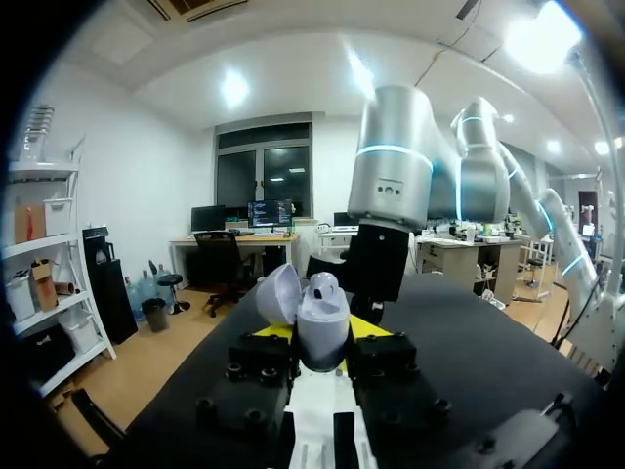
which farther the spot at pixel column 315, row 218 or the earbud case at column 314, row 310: spot at pixel column 315, row 218
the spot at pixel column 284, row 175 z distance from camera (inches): 116.3
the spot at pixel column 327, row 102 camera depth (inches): 90.7
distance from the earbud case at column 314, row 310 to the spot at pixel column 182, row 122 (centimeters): 337.0
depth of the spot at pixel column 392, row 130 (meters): 0.196
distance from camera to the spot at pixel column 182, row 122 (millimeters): 2131
